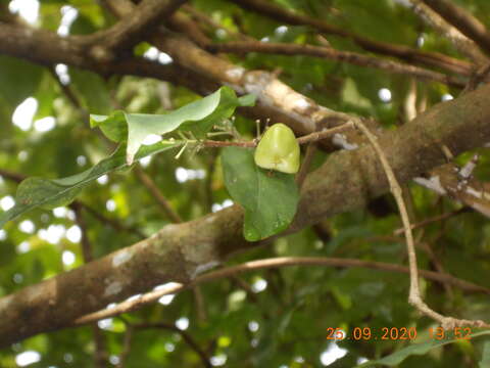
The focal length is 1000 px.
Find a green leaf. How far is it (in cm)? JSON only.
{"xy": [170, 120], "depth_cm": 41.0}
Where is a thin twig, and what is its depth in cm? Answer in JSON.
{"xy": [337, 57], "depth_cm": 63.8}
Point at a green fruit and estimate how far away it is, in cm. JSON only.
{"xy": [278, 149], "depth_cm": 45.1}
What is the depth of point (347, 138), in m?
0.567
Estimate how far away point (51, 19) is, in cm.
80.3
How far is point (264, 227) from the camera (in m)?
0.467
